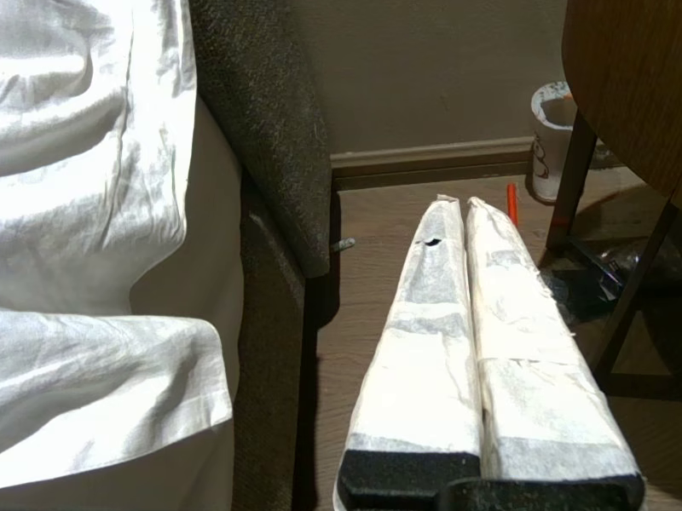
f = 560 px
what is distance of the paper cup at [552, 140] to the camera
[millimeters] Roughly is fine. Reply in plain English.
Seen from the camera, the paper cup at [552, 140] lies at a depth of 760 mm.

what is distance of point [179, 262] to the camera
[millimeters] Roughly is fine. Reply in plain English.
Seen from the camera, point [179, 262] lies at a depth of 393 mm.

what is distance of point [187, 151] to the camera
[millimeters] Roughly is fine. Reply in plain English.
Seen from the camera, point [187, 151] lies at a depth of 333 mm.

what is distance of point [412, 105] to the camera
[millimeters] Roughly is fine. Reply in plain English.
Seen from the camera, point [412, 105] lies at a depth of 837 mm.

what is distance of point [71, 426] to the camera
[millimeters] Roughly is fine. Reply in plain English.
Seen from the camera, point [71, 426] lies at a depth of 237 mm.

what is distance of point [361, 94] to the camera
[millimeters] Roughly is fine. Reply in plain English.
Seen from the camera, point [361, 94] lies at a depth of 826 mm.

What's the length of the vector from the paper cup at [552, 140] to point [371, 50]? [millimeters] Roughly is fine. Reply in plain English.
As the crow flies, the paper cup at [552, 140] to point [371, 50] is 287 mm.

